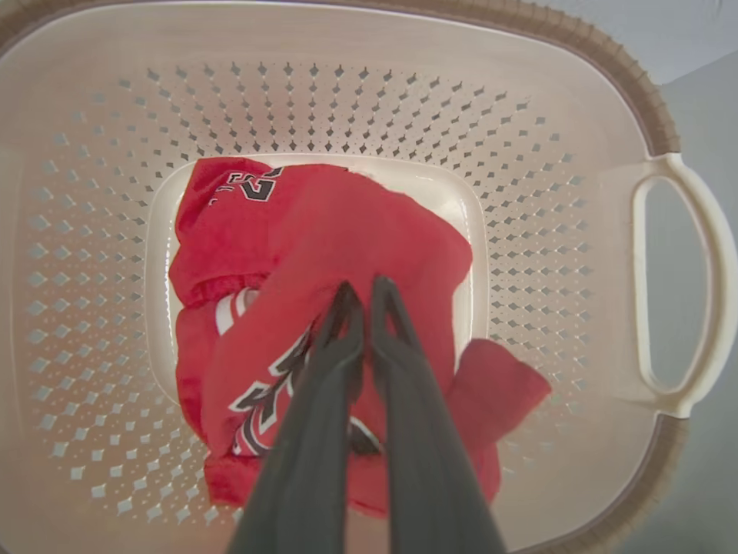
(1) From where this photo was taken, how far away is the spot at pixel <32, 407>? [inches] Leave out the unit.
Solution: 6.6
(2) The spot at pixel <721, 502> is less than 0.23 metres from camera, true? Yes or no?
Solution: no
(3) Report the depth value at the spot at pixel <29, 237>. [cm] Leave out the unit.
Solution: 17.1
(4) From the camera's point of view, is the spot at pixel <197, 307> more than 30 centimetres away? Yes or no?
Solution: no
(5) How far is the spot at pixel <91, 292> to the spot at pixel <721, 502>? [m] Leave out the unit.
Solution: 0.560
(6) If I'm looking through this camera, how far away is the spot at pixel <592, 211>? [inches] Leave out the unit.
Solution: 7.9
